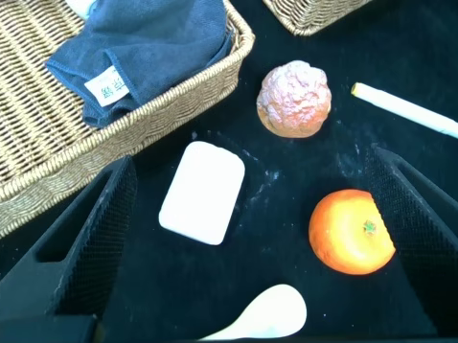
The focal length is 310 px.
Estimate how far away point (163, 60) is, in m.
0.263
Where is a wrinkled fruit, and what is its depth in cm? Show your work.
Pixel: (294, 99)
Endpoints: (293, 60), (293, 137)
Apparent size = 137 - 60 = 77 px
True size: about 7.4 cm
Depth = focal length * true size / apparent size = 310 * 7.4 / 77 = 29.8 cm
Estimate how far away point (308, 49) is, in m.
0.370
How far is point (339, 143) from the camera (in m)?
0.337
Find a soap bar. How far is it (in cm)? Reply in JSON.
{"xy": [202, 192], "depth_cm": 27.3}
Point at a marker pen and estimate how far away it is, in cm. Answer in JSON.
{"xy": [413, 111], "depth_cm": 35.2}
